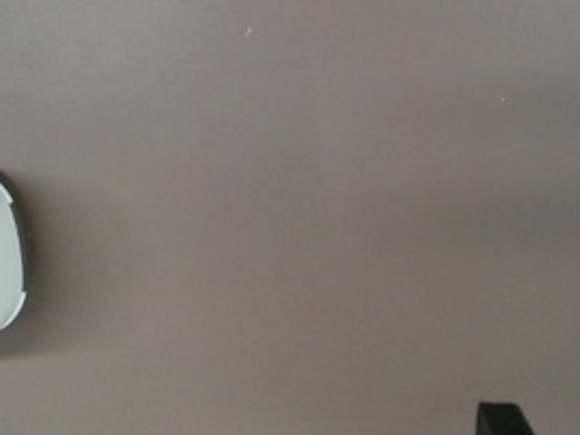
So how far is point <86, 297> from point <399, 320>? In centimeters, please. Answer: 24.5 cm
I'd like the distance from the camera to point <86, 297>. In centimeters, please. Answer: 65.4 cm
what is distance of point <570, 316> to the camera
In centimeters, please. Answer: 65.1 cm
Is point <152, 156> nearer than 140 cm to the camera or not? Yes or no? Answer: yes
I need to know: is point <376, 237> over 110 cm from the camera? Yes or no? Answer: no
